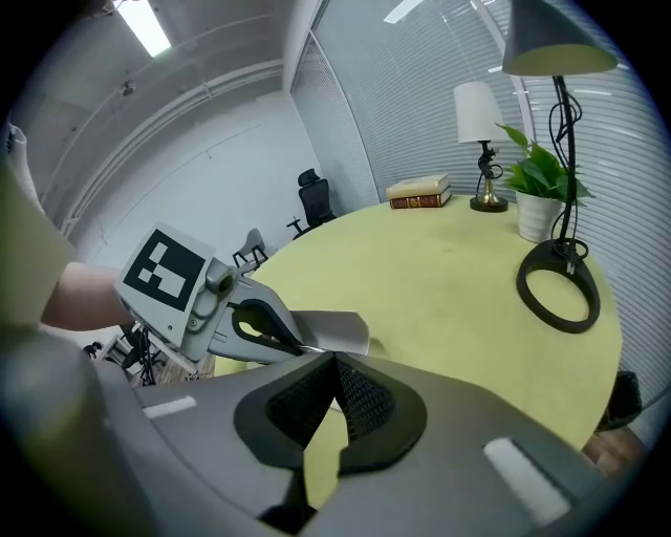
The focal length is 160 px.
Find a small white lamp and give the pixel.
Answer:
(477,116)

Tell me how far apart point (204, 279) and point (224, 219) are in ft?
7.95

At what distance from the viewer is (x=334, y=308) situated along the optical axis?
25.8 centimetres

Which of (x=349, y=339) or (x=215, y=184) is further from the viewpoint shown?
(x=215, y=184)

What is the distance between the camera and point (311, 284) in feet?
1.14

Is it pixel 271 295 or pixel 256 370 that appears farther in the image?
pixel 271 295

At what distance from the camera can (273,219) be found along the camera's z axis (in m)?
2.11

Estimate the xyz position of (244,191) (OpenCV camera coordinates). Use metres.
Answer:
(-1.238, -1.079, 1.851)

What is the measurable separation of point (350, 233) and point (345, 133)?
1.19 metres

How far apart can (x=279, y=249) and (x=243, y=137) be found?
166.2 centimetres

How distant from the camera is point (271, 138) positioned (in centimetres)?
166.1

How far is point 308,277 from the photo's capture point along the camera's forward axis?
382 mm

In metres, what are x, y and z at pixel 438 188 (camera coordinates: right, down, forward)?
(0.346, -0.278, 0.444)

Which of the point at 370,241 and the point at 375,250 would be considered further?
the point at 370,241

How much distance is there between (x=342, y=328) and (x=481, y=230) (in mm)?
385

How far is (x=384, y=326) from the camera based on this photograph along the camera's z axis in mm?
197

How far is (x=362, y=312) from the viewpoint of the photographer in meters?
0.23

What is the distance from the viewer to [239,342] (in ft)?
0.43
